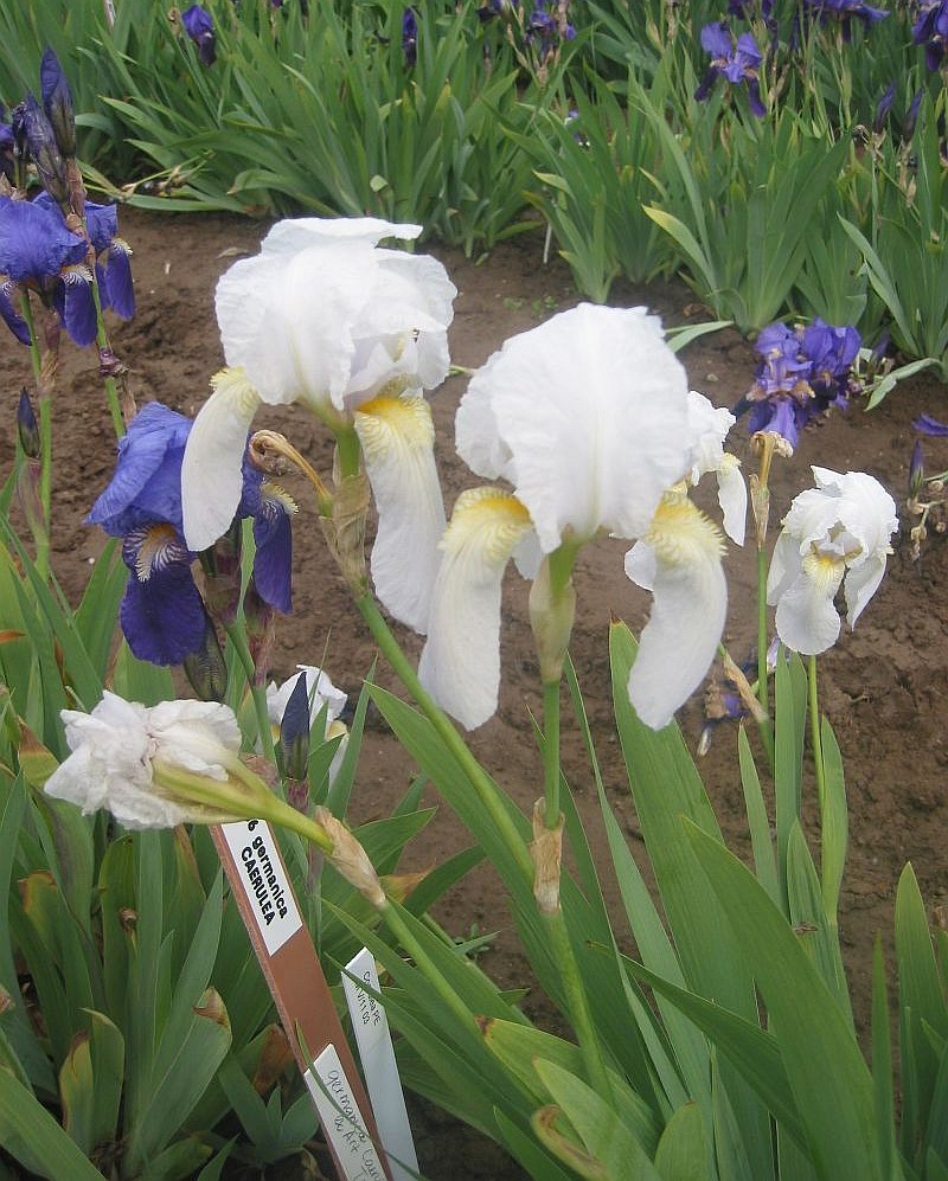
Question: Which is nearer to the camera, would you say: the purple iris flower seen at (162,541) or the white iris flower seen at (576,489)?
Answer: the white iris flower

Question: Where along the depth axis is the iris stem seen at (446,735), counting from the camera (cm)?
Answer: about 58.5 cm

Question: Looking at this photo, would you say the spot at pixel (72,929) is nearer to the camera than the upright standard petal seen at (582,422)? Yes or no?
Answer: no

